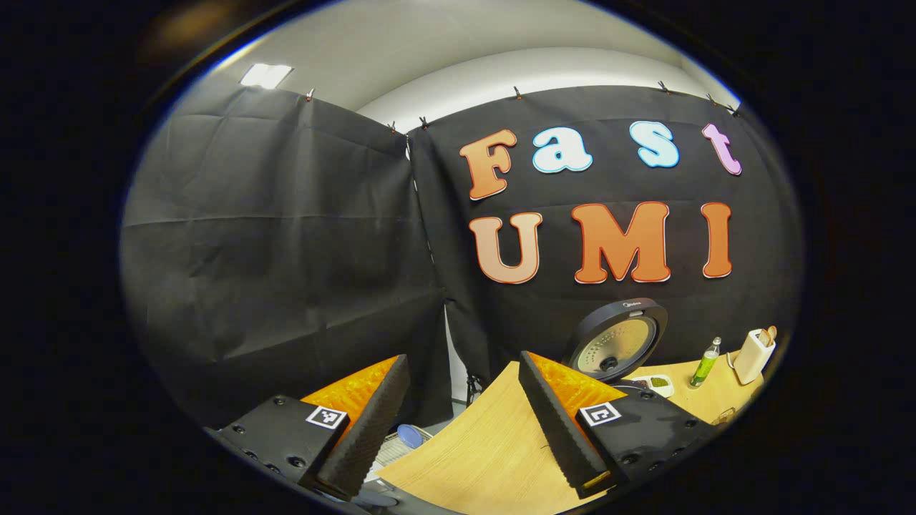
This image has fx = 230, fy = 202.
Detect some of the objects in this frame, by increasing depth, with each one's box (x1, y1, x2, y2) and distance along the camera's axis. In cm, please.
1. orange letter: [572, 202, 671, 284]; 68.7 cm
2. light blue letter: [532, 127, 593, 173]; 72.8 cm
3. orange letter: [459, 129, 517, 200]; 90.8 cm
4. orange letter: [469, 212, 542, 284]; 98.0 cm

